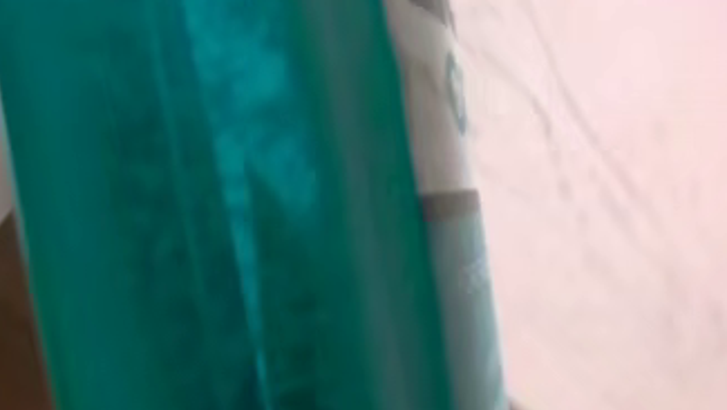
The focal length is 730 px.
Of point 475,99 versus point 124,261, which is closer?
point 124,261

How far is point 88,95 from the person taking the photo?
6.3 centimetres

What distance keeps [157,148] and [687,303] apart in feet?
1.26

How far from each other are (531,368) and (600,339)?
46 millimetres

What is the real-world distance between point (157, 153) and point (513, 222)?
0.31 m

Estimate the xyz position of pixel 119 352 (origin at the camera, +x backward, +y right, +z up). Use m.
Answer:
(-0.061, -0.021, -0.013)

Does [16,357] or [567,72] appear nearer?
[16,357]

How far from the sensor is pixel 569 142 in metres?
0.33

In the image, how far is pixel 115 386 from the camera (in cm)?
6.1

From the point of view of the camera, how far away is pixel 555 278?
1.258ft

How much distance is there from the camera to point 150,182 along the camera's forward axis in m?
0.06

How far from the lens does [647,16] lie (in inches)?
11.41

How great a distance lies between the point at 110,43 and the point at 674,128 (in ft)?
1.00

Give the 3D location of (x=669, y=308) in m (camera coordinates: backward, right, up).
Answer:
(-0.393, 0.169, -0.057)

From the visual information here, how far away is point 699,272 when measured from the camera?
374mm

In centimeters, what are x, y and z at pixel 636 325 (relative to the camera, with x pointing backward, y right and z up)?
(-40.4, 15.5, -6.9)

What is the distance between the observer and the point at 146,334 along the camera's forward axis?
2.44 inches

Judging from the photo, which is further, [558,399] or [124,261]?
[558,399]

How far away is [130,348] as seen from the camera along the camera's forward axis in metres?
0.06

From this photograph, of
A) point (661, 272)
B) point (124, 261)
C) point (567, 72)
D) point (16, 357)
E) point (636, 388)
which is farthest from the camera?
point (636, 388)

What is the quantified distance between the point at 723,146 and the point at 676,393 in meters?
0.19

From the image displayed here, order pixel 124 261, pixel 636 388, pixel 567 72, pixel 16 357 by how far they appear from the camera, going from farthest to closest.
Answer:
pixel 636 388
pixel 567 72
pixel 16 357
pixel 124 261

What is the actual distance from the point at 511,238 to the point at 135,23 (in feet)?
1.05
